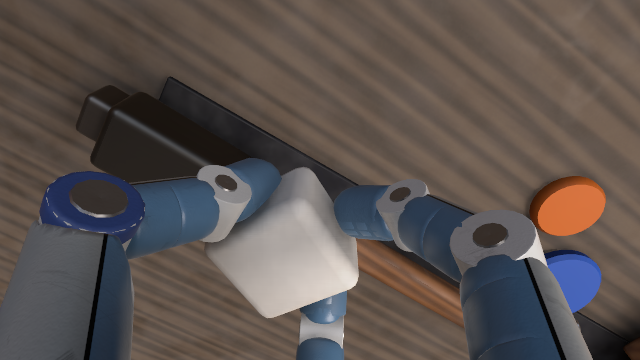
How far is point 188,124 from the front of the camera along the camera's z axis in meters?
0.30

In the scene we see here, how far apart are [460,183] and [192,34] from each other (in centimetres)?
27.5

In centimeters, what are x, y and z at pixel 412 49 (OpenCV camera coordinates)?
(7.5, -10.5, 29.0)

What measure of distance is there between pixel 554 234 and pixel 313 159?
25.4cm

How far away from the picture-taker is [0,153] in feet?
1.17

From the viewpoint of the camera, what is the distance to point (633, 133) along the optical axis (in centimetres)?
31.7

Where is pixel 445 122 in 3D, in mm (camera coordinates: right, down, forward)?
(111, -51, 320)

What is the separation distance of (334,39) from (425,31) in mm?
72

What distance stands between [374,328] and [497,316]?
1.426 feet

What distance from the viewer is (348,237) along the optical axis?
0.13 metres

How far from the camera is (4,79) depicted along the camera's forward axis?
0.32 m

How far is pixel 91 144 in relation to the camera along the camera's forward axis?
0.35 metres

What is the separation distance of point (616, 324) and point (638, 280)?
2.90 inches

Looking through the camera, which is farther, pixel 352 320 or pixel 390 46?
pixel 352 320

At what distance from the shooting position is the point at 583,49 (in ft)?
0.93

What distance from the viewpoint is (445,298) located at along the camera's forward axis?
1.255ft

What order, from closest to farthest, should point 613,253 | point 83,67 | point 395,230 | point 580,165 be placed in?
point 395,230 < point 83,67 < point 580,165 < point 613,253

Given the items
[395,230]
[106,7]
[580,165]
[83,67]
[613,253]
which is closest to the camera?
[395,230]

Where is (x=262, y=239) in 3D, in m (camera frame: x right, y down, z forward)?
(-0.017, 0.018, 0.109)

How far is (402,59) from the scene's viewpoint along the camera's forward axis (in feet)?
0.97

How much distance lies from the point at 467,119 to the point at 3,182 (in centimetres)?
46.5

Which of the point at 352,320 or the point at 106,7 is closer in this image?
the point at 106,7

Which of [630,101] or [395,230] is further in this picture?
[630,101]
